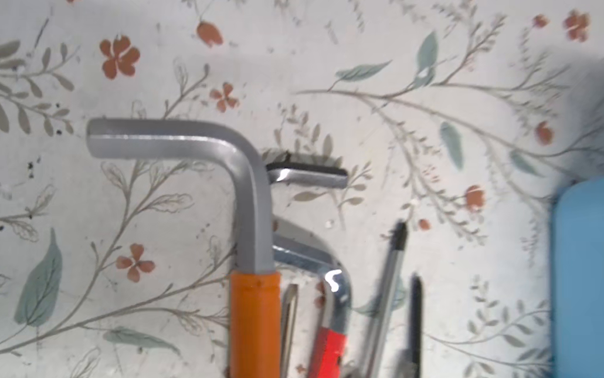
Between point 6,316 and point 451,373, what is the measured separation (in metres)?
0.195

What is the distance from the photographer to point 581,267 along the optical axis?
7.66 inches

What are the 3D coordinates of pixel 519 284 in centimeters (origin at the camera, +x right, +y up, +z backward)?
(10.6, -4.6, -20.8)

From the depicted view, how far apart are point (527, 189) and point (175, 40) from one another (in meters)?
0.184

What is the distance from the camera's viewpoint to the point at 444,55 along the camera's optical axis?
8.38 inches

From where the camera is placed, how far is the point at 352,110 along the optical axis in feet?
0.631

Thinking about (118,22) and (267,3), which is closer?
(118,22)

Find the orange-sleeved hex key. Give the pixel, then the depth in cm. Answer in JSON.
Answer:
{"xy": [253, 341], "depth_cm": 8.3}

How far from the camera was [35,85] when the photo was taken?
0.491 ft

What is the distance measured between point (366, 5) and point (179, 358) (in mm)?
173

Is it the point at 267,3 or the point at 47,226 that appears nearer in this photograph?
the point at 47,226

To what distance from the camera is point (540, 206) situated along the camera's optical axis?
0.218m

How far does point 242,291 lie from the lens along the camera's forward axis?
8.4cm

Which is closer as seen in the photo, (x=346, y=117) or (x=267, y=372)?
(x=267, y=372)

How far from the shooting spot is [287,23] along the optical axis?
0.618ft

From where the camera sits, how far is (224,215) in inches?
6.53

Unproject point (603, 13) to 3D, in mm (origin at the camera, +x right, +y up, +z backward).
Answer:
(161, 87, -249)

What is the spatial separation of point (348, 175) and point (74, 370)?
0.135m
